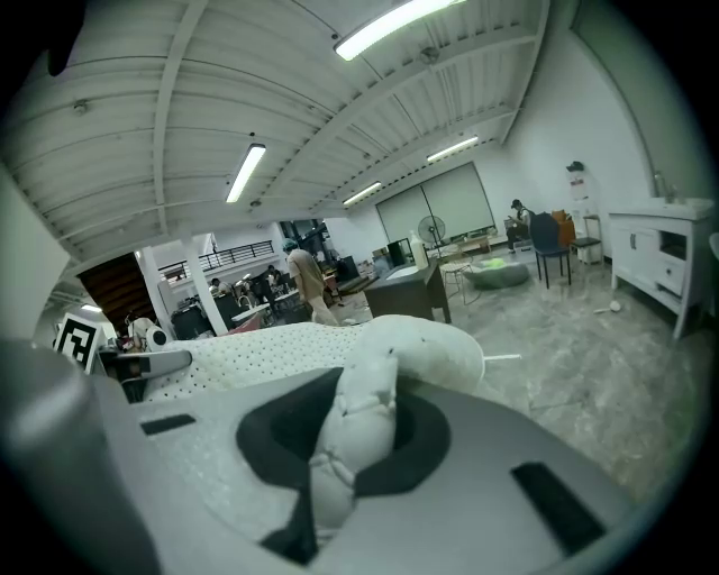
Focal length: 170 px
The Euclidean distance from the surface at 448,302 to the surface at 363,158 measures 324.9 cm.
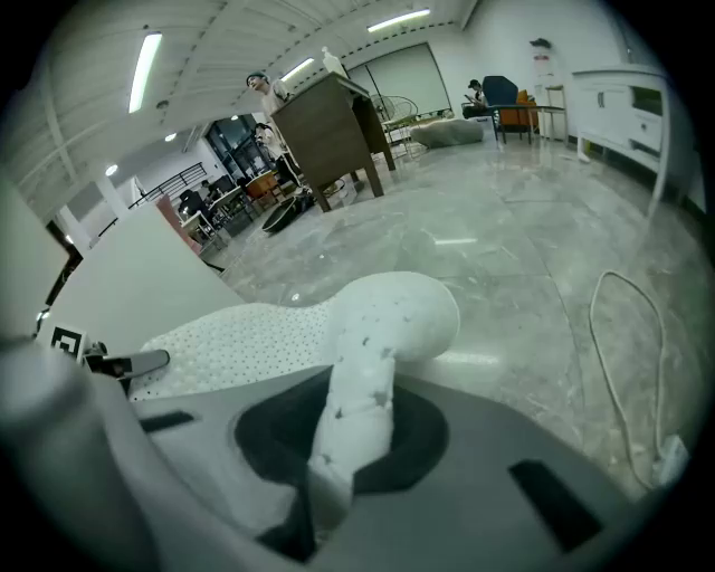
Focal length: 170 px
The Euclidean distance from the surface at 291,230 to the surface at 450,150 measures 185.8 cm.
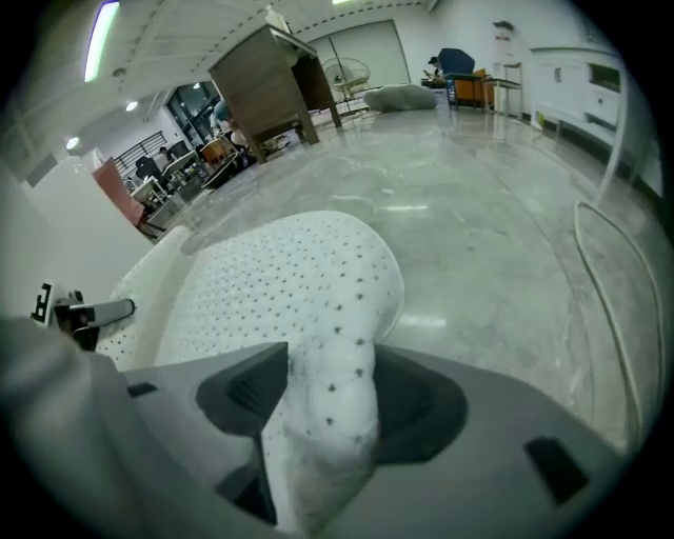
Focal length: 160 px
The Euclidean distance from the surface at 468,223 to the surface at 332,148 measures 60.8 cm.
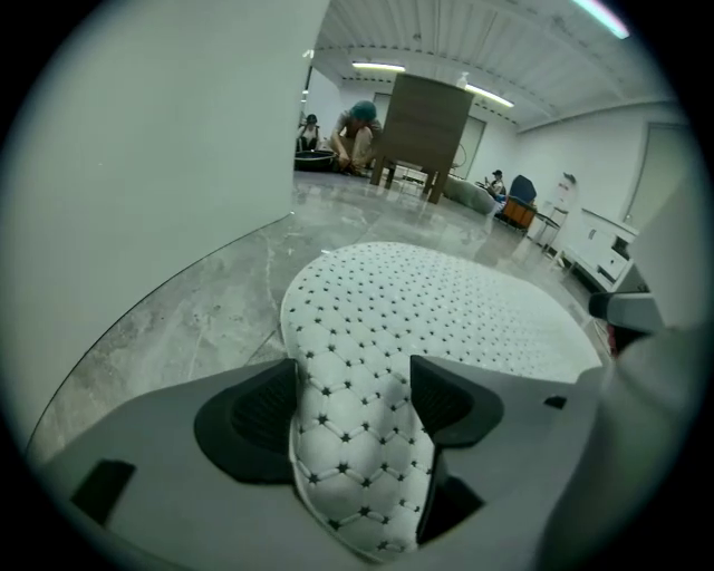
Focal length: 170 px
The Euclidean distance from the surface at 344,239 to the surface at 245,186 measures 17.0 cm.
